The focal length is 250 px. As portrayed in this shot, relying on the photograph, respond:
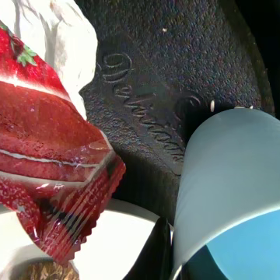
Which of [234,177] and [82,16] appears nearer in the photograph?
[234,177]

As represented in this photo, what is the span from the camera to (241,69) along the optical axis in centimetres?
12.3

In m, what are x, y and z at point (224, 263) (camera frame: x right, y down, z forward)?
(0.035, 0.050, 0.099)

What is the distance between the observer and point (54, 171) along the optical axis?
0.092 metres

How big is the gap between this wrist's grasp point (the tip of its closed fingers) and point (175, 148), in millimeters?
57

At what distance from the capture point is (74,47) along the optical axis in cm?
9.5

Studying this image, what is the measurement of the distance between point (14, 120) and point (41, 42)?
28 mm

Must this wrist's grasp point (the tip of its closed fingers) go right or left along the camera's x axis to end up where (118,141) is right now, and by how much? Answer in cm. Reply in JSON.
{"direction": "left", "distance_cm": 2.4}

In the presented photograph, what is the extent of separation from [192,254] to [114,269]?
14.0 cm

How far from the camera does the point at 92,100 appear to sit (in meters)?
0.126

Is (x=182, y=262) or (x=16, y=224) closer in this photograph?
(x=182, y=262)

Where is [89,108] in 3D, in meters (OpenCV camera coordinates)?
(-0.024, -0.015, 0.128)

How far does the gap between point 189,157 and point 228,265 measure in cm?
4.7

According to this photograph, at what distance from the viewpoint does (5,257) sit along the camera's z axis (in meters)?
0.167

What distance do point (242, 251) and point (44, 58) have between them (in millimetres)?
108

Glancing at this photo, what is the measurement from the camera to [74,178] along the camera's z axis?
9.4 centimetres

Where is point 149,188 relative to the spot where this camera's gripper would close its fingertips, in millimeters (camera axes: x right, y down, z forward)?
(-7, -4, 62)

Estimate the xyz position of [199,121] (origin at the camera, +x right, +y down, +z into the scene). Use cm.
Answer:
(3.3, -1.0, 13.5)

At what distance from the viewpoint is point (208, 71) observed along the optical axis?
122mm

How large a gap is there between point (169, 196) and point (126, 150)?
4.4 cm

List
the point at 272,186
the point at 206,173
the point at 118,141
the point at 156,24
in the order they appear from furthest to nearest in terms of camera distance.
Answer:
the point at 118,141 > the point at 156,24 > the point at 206,173 > the point at 272,186

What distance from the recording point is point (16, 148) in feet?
0.298

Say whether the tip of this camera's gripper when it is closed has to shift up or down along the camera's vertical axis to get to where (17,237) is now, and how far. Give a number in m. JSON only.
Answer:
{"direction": "down", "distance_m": 0.023}

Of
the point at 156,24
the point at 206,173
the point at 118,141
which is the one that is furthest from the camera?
the point at 118,141

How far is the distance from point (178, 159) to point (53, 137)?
76 mm

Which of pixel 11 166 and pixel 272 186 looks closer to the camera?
pixel 272 186

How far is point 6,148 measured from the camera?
0.295 feet
